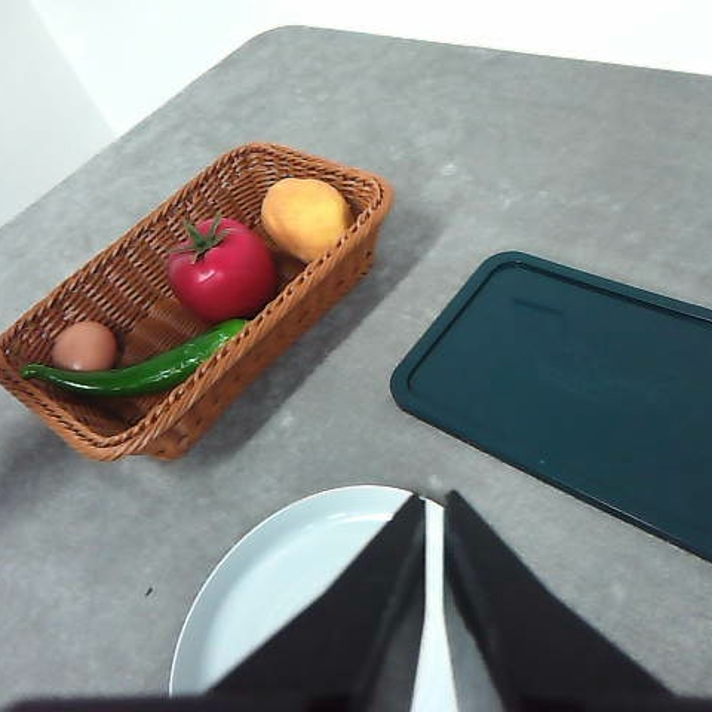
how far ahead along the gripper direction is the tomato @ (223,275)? About 369 millimeters
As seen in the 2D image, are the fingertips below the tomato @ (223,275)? Yes
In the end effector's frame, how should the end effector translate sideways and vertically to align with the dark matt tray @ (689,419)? 155 millimeters to the right, 111 millimeters down
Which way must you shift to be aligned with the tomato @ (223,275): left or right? Left
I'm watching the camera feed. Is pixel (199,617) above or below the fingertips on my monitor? Below
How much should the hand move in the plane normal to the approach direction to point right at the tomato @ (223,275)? 151 millimeters to the left, 50 millimeters down
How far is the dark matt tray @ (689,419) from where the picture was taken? About 405 millimeters
